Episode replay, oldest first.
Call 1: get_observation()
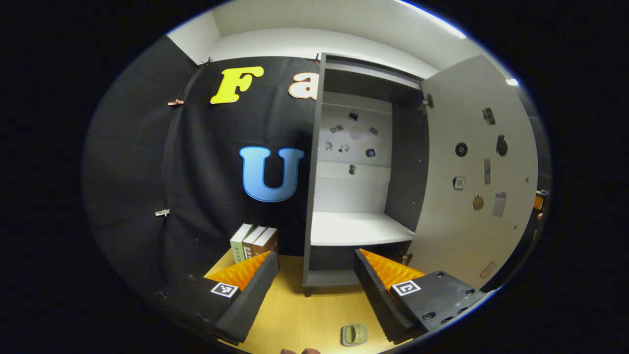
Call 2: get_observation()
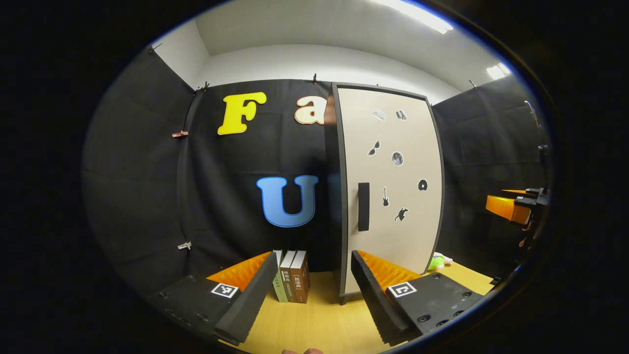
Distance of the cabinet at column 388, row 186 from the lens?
~15.8 inches
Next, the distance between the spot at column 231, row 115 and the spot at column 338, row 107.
~26.6 inches
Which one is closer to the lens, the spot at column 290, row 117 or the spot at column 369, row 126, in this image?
the spot at column 369, row 126
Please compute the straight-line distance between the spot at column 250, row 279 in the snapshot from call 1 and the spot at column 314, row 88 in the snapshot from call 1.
~37.5 inches
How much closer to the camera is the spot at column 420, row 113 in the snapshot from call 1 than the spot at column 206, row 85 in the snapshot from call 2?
11.3 inches
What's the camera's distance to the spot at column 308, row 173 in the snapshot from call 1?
~31.1 inches
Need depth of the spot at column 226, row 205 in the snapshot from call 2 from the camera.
~29.2 inches
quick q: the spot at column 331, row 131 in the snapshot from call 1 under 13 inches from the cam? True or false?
false
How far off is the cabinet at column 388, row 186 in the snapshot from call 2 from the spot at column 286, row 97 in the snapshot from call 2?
~32.7 inches
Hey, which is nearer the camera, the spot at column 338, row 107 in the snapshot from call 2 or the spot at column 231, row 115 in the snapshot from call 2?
the spot at column 338, row 107 in the snapshot from call 2
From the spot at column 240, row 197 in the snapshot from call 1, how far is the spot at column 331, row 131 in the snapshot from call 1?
~23.0 inches
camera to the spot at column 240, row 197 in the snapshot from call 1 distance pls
~29.8 inches
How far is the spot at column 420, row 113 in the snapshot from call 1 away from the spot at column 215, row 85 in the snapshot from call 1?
~41.4 inches
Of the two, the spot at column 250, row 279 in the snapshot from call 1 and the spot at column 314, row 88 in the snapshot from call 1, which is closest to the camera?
the spot at column 250, row 279 in the snapshot from call 1
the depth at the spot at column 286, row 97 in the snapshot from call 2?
~33.0 inches
